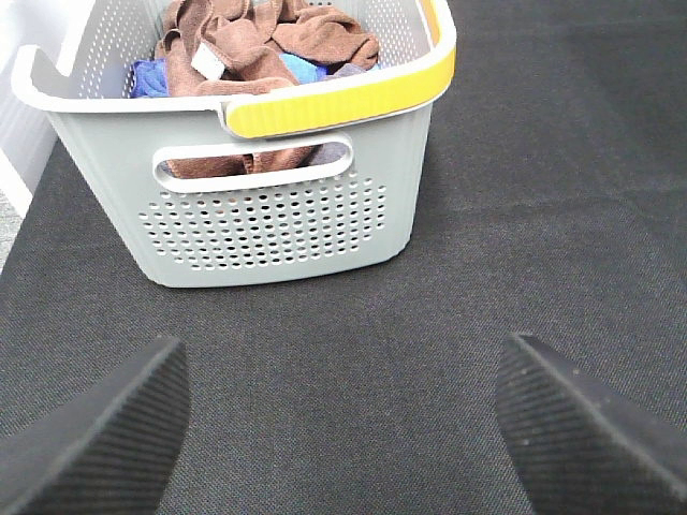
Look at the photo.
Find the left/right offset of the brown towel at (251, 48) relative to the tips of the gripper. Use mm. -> left by 73
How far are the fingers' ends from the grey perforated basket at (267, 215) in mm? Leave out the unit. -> 256
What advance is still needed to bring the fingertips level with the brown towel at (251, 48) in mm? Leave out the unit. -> 394
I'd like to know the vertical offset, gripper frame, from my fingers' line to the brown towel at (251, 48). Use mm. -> up by 59
